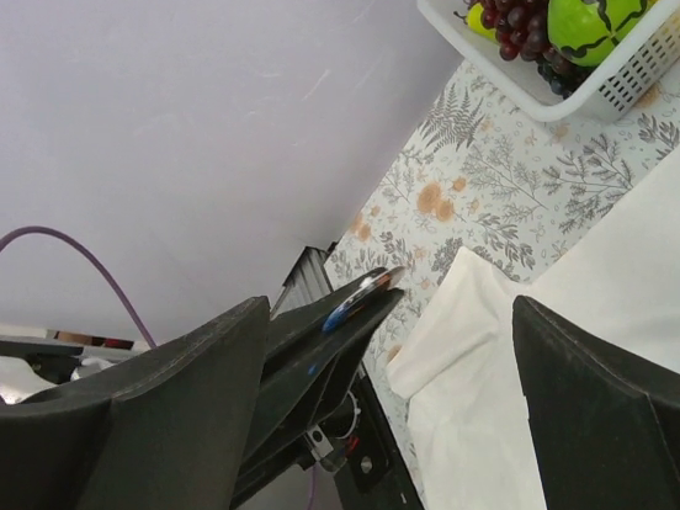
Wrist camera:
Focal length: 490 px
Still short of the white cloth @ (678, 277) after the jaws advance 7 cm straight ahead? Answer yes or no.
Yes.
